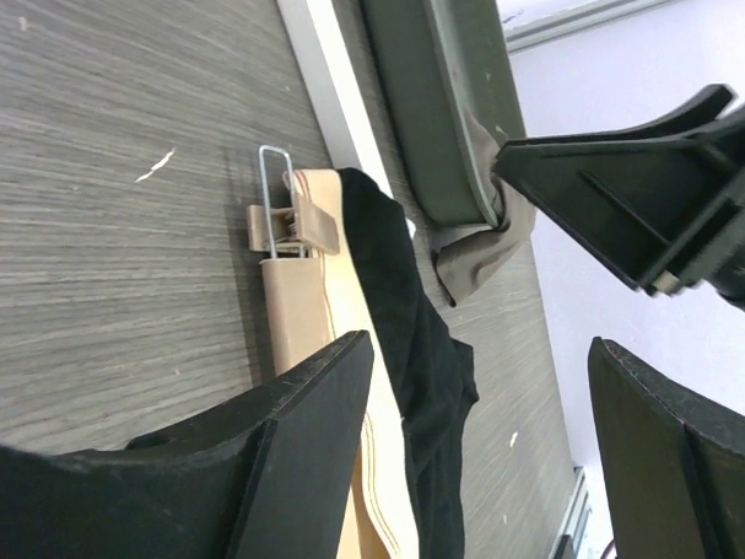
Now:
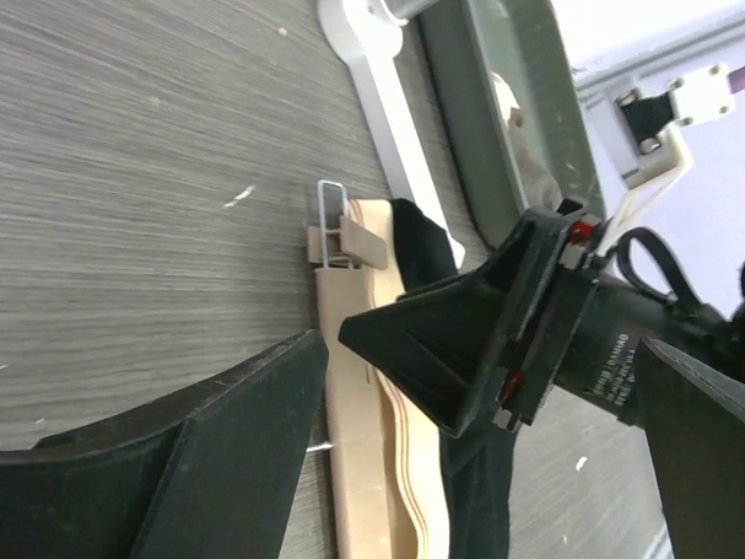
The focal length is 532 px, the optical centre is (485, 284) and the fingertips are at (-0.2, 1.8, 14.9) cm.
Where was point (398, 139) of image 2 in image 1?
[340, 93]
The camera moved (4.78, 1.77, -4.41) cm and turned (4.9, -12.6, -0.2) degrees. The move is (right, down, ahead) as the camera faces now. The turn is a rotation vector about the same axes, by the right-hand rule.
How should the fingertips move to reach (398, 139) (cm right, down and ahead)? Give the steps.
In image 1: (340, 93)
Lens distortion: small
Without the rotation = (340, 93) rotated by (-4.9, 12.6, 0.2) degrees = (463, 148)
Shift in x = 463 - 398 = 65 px
Pixels from centre = 463 - 485 = -22 px
Depth = (focal length * move right - pixels from centre * move ahead) / shift = (532 * 4.78 - (-22) * (-4.41)) / 65 = (2542.96 - 97.02) / 65 = 2445.94 / 65 = 37.6 cm
Right of the camera = (x - centre x) * depth / focal length = (398 - 485) * 37.6 / 532 = -6.1 cm
Down from the camera = (y - centre y) * depth / focal length = (139 - 284) * 37.6 / 532 = -10.2 cm
From the fingertips = (right, down, depth) - fingertips = (-6.1, -10.2, 37.6) - (-0.2, 1.8, 14.9) = (-5.9, -12.0, 22.7) cm
If I closed now, would that point be between the fingertips? no
